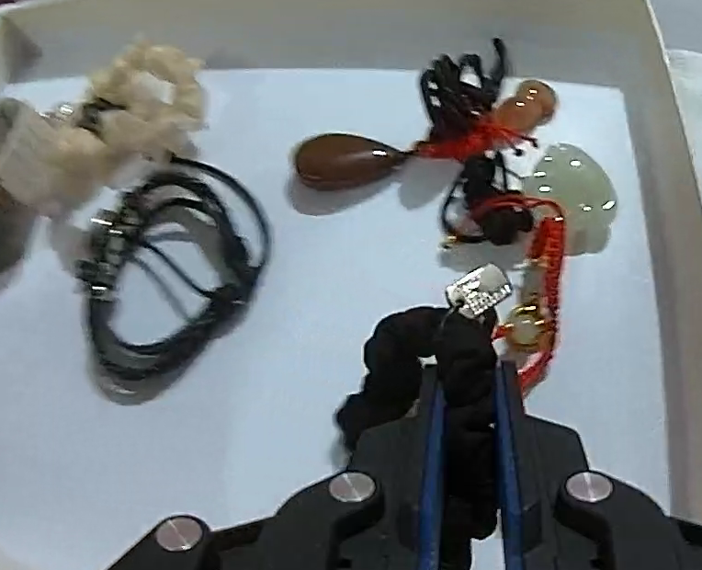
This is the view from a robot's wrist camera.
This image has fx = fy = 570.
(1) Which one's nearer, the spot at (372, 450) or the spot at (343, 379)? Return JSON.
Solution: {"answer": "spot at (372, 450)"}
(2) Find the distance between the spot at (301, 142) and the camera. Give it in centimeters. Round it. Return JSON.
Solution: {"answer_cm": 21}
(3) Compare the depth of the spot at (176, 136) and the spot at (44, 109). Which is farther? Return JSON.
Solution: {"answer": "spot at (44, 109)"}
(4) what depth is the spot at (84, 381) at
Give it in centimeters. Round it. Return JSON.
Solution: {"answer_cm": 18}
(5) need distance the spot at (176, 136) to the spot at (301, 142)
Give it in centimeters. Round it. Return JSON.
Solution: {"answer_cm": 5}
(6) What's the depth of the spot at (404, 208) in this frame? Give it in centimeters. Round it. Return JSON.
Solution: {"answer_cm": 19}
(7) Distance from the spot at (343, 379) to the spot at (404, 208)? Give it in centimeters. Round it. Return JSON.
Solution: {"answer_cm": 6}
